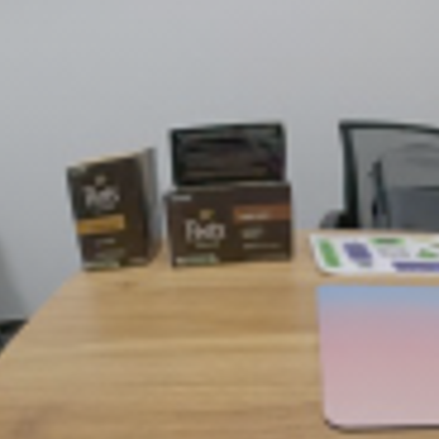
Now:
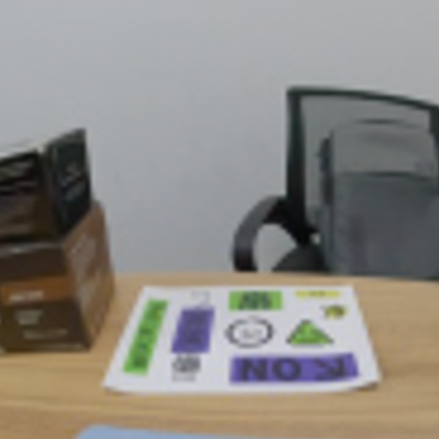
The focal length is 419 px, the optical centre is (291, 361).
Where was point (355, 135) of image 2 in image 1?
[399, 158]
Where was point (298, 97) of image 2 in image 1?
[347, 129]
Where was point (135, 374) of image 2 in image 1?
[335, 267]
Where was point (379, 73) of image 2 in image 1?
[405, 108]
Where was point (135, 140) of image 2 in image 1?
hidden
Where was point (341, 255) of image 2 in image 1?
hidden
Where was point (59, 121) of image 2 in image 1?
[123, 150]
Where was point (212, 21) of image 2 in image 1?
[262, 63]
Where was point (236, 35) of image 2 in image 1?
[283, 76]
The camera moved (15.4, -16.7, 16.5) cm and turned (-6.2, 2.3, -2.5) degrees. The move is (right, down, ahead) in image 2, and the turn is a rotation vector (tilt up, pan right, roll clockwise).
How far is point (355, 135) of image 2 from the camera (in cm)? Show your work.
Match in image 1: (399, 158)
Lens distortion: too large to triangulate
Depth by eye ≈ 88.2 cm
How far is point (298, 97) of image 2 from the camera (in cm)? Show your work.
Match in image 1: (347, 129)
Lens distortion: too large to triangulate
Depth by eye ≈ 91.8 cm
